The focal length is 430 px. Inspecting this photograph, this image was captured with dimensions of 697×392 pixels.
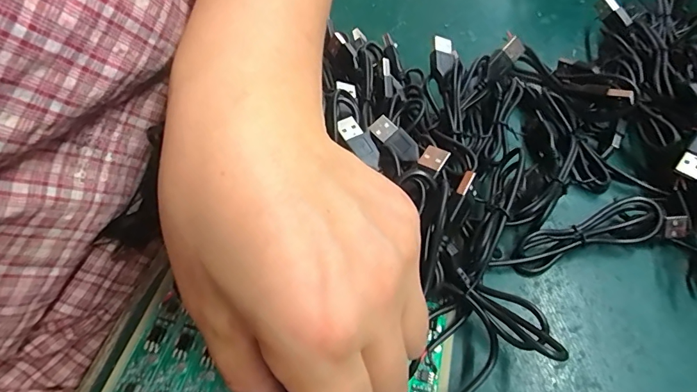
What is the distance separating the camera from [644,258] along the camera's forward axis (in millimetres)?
231

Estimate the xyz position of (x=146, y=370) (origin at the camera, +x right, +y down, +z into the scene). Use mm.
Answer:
(-89, 77, 190)

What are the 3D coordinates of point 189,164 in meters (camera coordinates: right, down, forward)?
(-0.049, -0.010, 0.134)

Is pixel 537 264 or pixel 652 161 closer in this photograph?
pixel 537 264

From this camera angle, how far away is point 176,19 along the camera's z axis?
0.675 feet

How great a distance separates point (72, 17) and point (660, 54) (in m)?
0.325

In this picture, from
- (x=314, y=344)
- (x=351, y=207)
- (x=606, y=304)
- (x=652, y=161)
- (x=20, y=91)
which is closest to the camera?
(x=314, y=344)

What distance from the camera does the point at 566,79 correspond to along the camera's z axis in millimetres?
291

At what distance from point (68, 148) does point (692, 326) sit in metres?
0.314

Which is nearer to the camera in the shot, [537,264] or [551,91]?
[537,264]

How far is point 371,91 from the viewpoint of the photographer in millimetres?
256

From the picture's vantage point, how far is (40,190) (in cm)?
19.8

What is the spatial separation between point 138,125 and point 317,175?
14.3 cm

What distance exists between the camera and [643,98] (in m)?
0.268

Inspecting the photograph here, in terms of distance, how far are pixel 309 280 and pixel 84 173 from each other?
0.156 meters

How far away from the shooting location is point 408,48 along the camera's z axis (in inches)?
13.01

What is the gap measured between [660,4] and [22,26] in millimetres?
413

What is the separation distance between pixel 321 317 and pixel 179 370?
0.106 meters

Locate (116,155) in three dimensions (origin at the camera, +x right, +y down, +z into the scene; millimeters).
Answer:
(-123, -22, 230)

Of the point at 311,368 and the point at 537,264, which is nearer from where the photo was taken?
the point at 311,368

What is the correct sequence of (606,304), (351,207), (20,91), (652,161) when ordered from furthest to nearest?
1. (652,161)
2. (606,304)
3. (20,91)
4. (351,207)

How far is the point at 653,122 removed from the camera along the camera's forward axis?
0.851ft

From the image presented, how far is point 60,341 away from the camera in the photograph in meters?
0.279
